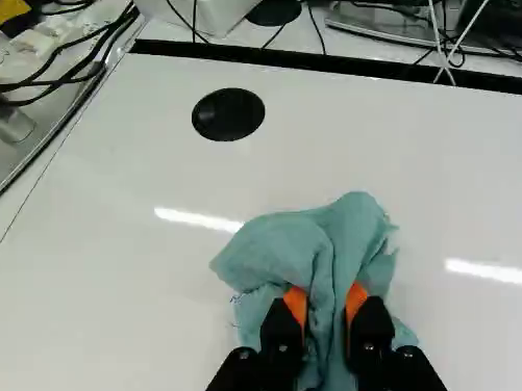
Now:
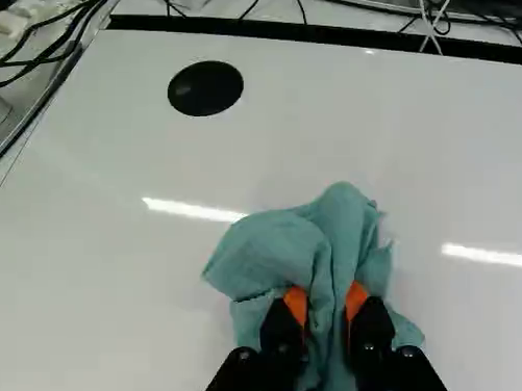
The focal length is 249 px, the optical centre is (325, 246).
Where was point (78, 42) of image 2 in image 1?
[103, 63]
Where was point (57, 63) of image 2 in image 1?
[81, 84]
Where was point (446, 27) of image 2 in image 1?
[460, 60]
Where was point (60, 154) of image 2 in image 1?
[85, 174]
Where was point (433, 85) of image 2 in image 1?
[448, 115]
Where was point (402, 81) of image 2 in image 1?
[417, 111]
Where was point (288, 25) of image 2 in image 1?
[307, 55]
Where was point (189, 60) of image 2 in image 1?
[212, 87]
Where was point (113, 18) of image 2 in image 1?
[138, 42]
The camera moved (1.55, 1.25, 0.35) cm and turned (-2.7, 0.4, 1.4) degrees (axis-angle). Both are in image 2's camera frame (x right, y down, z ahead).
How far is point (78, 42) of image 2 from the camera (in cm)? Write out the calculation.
In image 1: (103, 63)
Lens distortion: too large to triangulate
Depth by eye: about 34.8 cm
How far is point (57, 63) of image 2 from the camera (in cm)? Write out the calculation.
In image 1: (81, 84)
Lens distortion: too large to triangulate
Depth by eye: about 34.8 cm
